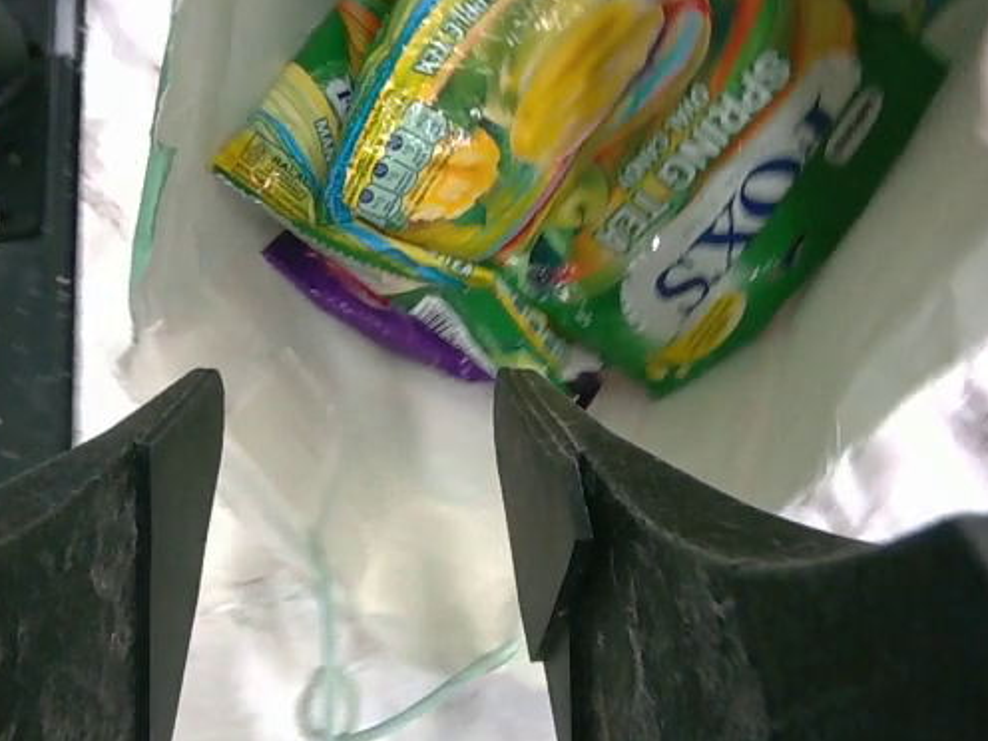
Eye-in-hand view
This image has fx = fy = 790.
Q: What lateral offset do the fingertips have to make up to be aligned with the snacks @ (550, 104) (cm)?
A: 5.0 centimeters to the right or so.
Q: What's the distance to the snacks @ (550, 104) from the camera position (cm)?
A: Approximately 21.1 centimeters.
